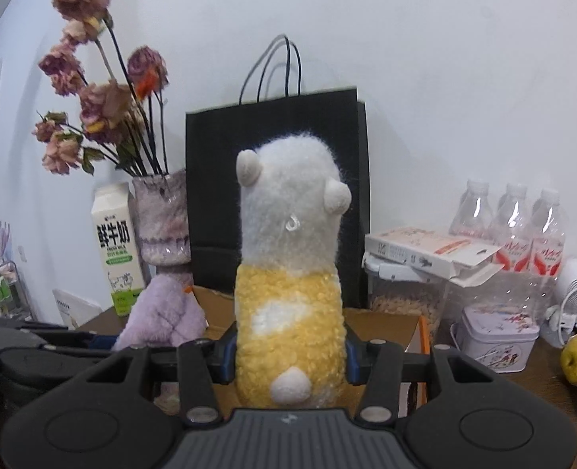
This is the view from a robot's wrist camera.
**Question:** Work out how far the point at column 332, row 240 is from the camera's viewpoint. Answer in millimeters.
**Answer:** 119 mm

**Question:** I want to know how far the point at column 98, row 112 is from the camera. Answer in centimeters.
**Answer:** 31.5 cm

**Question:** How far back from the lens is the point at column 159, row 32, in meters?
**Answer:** 0.477 m

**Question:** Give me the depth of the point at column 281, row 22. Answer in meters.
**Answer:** 0.397 m

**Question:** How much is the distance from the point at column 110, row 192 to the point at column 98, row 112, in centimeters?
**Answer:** 16.9 cm

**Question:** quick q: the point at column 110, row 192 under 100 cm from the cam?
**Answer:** Yes

